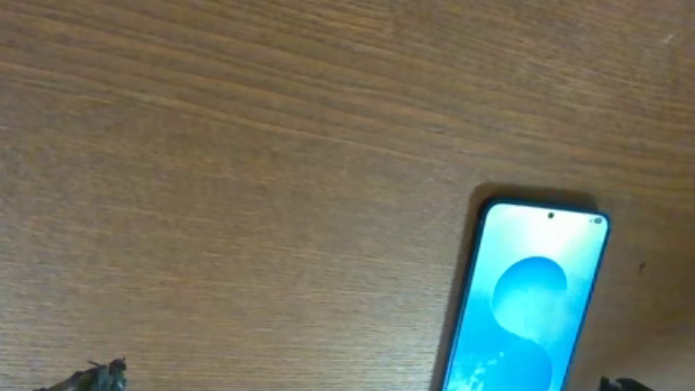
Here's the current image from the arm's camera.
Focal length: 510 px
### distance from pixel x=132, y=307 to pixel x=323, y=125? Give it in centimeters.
12.1 centimeters

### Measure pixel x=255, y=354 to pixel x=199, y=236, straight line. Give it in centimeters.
6.7 centimeters

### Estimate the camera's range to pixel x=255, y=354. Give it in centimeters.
25.3 centimeters

